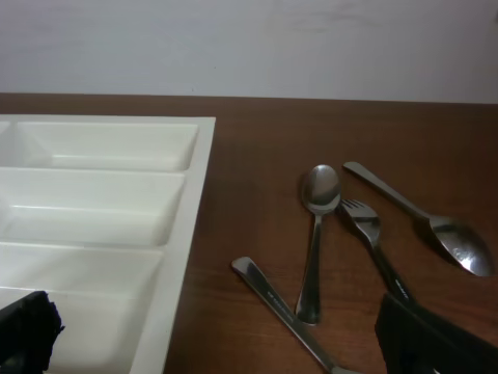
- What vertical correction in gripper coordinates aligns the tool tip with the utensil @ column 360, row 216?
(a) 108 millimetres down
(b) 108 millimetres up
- a
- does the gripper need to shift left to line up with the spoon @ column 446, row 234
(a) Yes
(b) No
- b
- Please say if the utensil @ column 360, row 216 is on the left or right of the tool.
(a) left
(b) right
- b
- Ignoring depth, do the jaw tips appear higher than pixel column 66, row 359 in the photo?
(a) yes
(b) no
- a
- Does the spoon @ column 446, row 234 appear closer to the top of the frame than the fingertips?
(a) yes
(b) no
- a
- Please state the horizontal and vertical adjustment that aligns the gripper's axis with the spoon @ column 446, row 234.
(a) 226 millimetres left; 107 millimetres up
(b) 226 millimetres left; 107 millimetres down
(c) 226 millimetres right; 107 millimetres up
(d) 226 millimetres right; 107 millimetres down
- d
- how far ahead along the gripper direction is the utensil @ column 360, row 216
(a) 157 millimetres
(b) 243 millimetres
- b
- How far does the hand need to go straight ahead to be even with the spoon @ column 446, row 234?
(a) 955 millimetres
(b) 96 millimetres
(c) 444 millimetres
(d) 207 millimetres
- d
